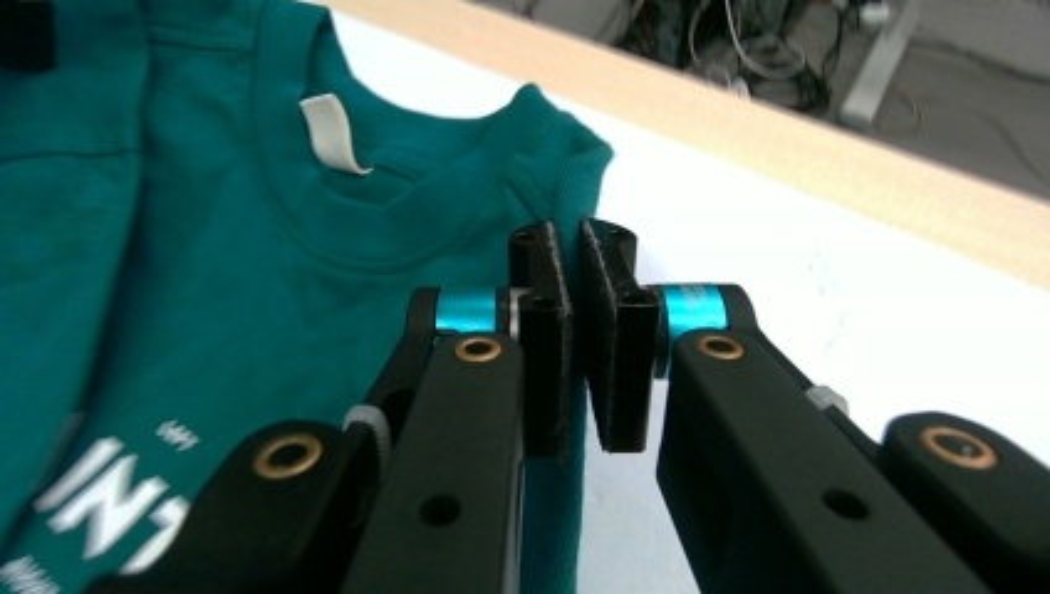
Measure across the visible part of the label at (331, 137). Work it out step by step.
Actual size ~ 2.7 cm
Endpoints: (315, 97), (346, 172)
Size in the image = sqrt((346 - 315)**2 + (172 - 97)**2) = 81 px
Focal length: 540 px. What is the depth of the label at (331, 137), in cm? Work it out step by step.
Distance from the camera = focal length * actual size / size in the image = 540 * 2.7 / 81 = 18.0 cm
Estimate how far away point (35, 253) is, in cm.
18.9
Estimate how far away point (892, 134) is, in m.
1.24
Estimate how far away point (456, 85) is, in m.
0.28
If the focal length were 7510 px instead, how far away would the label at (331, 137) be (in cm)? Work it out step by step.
Distance from the camera = focal length * actual size / size in the image = 7510 * 2.7 / 81 = 250.3 cm
